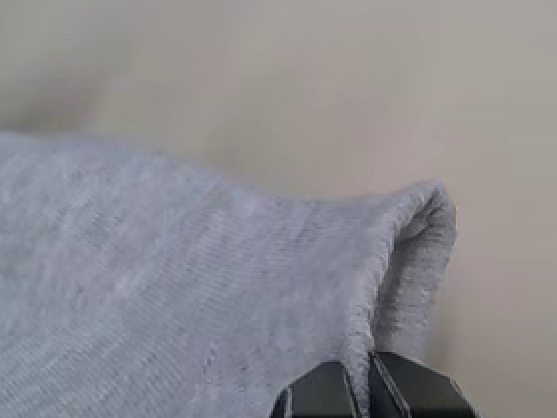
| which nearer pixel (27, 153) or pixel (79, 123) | pixel (27, 153) |
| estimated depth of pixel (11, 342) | 17.3cm |
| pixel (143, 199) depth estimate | 16.9cm |
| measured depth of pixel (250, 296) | 13.2cm |
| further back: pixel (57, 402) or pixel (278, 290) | pixel (57, 402) |
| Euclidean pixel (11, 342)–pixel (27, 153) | 4.4cm |
